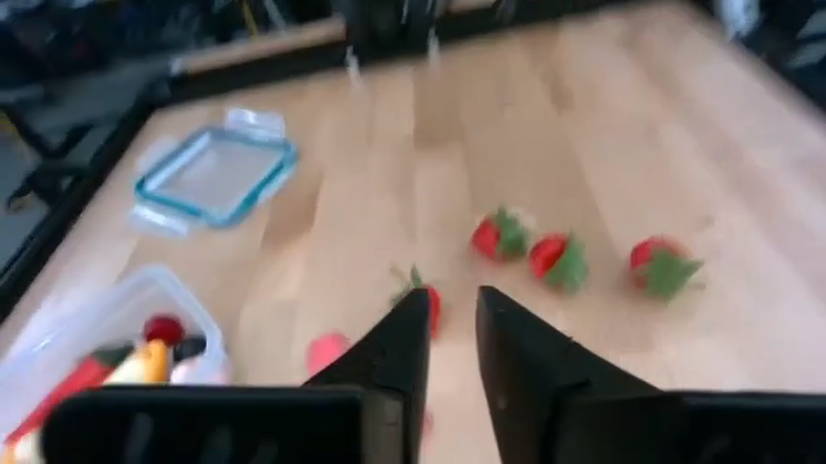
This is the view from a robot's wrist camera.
Input: What's the horizontal offset of the red pepper @ (101, 361) from the tool tip in this view?
Output: Around 22.5 cm to the left.
Input: Is my end effector aligned on the strawberry @ (558, 253) inside 5 cm? (yes/no)
Output: no
Input: In the direction the fingers point, how far is the red cherry @ (161, 328) ahead of the jaws?
Output: 15.9 cm along the approach axis.
Input: Does the end effector need a leftward or rightward shift to align with the red cherry @ (161, 328)?
Output: Left, judging by the image.
Input: Need the vertical delta between the gripper's pointing axis and the red pepper @ (101, 361) in gripper coordinates.
Output: Approximately 12.1 cm down.
